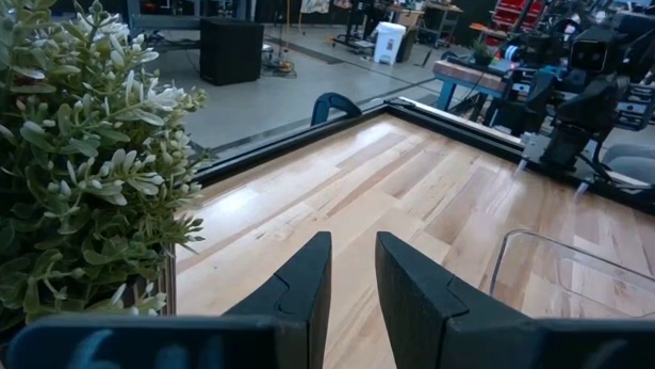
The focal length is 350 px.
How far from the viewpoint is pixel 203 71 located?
3.422 m

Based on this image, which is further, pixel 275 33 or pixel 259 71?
pixel 275 33

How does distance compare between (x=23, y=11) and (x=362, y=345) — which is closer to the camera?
(x=23, y=11)

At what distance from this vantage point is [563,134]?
0.641 m

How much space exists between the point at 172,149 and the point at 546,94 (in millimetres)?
536

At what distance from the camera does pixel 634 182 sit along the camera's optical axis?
0.667 meters

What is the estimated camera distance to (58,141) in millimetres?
109

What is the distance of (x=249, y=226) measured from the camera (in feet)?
1.238

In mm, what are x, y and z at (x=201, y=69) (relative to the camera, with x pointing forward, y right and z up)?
(3444, -1258, 1145)

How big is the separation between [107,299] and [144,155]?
0.052 m

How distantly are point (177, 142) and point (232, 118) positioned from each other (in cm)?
278.1

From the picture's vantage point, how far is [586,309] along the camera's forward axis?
36.2 cm

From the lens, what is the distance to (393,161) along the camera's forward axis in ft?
1.935

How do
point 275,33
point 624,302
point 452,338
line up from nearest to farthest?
point 452,338
point 624,302
point 275,33

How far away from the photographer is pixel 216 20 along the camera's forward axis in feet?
10.448

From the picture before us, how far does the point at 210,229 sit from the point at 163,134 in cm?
23.9

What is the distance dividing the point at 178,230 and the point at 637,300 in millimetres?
500

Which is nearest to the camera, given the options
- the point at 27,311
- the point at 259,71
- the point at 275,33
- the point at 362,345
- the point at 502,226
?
the point at 27,311

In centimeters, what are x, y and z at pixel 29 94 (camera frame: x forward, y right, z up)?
(11.4, -10.0, 3.0)

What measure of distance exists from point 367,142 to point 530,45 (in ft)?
4.274

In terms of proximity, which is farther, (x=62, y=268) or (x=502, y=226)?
(x=502, y=226)

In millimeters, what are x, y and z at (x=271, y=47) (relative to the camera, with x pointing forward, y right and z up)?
(4597, -752, 1821)

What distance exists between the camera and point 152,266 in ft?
0.402
